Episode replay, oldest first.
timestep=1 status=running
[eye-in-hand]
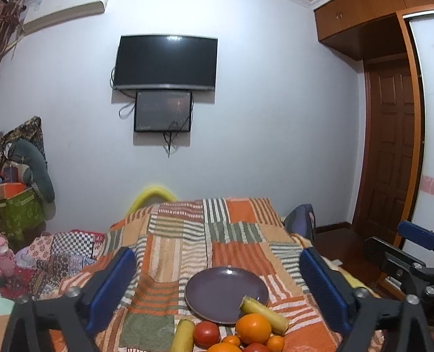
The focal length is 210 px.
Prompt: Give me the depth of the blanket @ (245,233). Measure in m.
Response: 0.73

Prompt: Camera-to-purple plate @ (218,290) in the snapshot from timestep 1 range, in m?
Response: 0.44

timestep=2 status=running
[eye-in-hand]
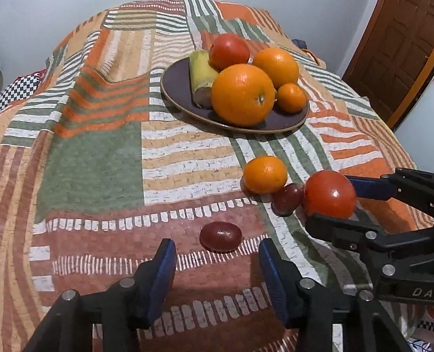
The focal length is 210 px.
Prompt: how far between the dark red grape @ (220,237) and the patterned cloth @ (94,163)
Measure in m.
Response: 0.13

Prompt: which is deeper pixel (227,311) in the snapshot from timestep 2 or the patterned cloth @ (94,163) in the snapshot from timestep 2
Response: patterned cloth @ (94,163) in the snapshot from timestep 2

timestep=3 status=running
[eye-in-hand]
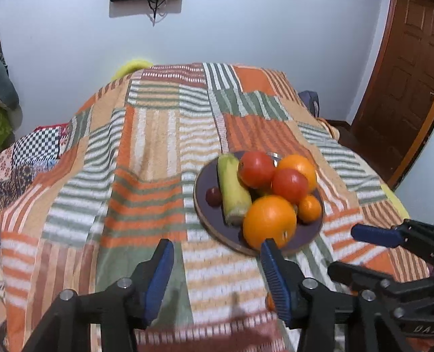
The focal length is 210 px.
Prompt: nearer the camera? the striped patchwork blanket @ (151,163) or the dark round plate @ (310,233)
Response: dark round plate

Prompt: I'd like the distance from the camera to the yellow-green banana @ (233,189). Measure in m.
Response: 0.27

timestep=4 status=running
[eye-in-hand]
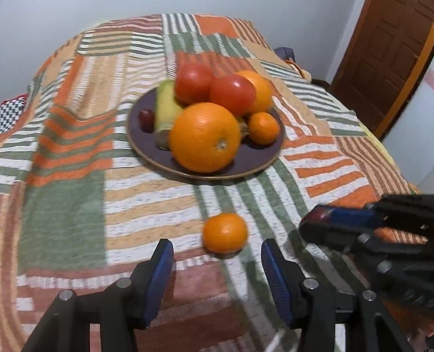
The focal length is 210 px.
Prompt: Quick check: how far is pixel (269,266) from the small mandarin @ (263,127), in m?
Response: 0.16

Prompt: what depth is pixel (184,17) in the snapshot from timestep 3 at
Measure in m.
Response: 0.95

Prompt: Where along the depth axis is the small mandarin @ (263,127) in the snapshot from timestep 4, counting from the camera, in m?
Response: 0.22

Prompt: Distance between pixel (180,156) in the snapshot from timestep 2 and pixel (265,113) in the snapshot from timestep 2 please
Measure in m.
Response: 0.09

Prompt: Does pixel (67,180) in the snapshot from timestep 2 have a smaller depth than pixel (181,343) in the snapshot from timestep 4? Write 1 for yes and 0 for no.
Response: 0

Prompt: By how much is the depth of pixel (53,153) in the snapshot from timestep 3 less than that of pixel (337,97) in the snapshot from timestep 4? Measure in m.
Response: 1.30

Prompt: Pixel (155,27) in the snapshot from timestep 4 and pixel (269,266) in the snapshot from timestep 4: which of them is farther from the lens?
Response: pixel (155,27) in the snapshot from timestep 4

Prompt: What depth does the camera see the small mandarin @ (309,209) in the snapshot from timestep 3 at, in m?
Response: 0.26

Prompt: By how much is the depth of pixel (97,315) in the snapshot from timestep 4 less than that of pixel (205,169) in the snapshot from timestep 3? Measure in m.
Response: 0.26

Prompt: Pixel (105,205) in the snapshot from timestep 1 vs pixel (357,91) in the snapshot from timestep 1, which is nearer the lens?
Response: pixel (105,205) in the snapshot from timestep 1

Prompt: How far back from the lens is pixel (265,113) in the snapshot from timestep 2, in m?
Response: 0.19

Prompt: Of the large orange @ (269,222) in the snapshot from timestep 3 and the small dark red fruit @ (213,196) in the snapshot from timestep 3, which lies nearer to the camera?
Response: large orange

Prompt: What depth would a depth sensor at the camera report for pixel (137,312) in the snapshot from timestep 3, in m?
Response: 0.06

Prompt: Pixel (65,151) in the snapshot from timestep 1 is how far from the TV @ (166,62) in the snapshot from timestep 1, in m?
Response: 1.00

